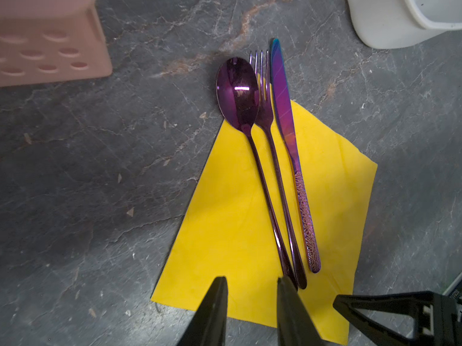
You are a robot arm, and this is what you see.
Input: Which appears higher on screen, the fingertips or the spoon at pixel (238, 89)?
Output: The spoon at pixel (238, 89) is higher in the camera image.
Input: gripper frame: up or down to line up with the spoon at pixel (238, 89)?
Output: To aim directly at the spoon at pixel (238, 89), the end effector must shift, in its own frame, up.
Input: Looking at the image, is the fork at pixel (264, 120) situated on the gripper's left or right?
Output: Going by the photo, right.
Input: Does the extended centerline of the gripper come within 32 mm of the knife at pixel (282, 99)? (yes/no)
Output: No
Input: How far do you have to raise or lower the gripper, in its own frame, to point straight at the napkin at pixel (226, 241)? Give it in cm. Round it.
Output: In the gripper frame, the vertical correction needed to align with the napkin at pixel (226, 241) is 4 cm down.
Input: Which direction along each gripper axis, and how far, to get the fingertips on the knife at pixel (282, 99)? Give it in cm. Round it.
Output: Measured from the fingertips in gripper coordinates, the knife at pixel (282, 99) lies 3 cm right, 6 cm up and 15 cm forward.
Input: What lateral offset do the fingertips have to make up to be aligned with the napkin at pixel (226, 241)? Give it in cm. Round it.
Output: Just about 2 cm left.
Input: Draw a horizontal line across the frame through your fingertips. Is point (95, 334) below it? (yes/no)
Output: Yes.
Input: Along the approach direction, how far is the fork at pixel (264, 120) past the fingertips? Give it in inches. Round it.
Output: 5 in along the approach axis.
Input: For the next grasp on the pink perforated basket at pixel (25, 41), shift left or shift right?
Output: The answer is left.
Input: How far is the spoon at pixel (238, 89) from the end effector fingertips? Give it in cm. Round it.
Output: Looks like 13 cm.
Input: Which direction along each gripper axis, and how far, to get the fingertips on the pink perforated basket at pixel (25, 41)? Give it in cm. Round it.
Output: It's 10 cm left, 10 cm up and 4 cm forward.
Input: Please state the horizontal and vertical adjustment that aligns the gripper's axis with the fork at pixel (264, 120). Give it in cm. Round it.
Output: To center the fork at pixel (264, 120) on the tool axis, the gripper moves 1 cm right and 4 cm up.
